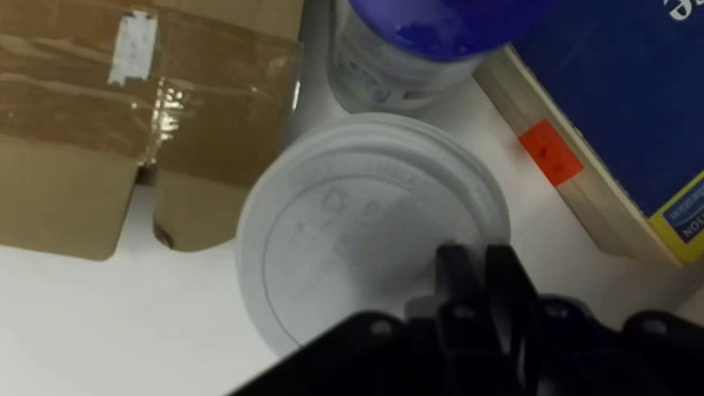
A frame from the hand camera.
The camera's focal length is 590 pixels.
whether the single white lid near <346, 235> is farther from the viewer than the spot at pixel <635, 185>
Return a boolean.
false
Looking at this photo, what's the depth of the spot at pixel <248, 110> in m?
0.21 m.
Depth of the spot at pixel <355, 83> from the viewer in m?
Roughly 0.21 m from the viewpoint.
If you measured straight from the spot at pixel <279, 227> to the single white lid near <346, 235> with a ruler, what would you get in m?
0.02 m or so.
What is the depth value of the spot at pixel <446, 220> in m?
Its depth is about 0.17 m.
